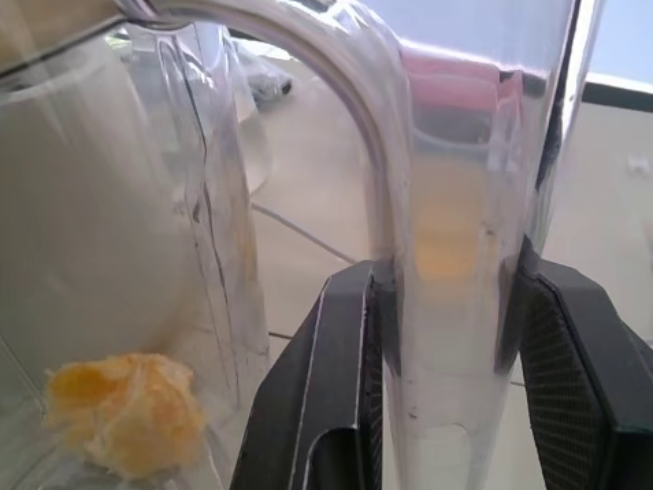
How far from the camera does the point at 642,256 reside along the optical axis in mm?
380

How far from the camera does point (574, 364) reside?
63 millimetres

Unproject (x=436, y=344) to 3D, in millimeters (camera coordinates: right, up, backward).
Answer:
(17, -16, -85)

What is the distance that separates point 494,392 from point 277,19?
0.234 ft

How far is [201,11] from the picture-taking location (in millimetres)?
68

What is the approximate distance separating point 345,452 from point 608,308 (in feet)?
0.133

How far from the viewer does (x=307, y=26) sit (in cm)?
6.5

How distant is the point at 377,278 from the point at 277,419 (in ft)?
0.095

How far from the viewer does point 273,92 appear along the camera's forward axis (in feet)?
1.714

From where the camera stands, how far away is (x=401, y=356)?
0.289 ft

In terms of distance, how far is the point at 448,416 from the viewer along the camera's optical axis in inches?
3.80

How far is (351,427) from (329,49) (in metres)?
0.044

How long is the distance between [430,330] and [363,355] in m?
0.019

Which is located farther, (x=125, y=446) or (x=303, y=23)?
(x=125, y=446)

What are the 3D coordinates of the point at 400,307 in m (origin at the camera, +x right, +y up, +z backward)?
(0.011, -0.009, -0.082)

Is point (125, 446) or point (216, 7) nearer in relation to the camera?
point (216, 7)

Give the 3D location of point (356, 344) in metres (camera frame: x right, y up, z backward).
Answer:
(0.004, -0.013, -0.069)

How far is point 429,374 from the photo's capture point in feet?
0.294

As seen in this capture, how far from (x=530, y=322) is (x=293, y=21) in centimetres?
5.5

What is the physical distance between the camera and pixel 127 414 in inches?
5.17
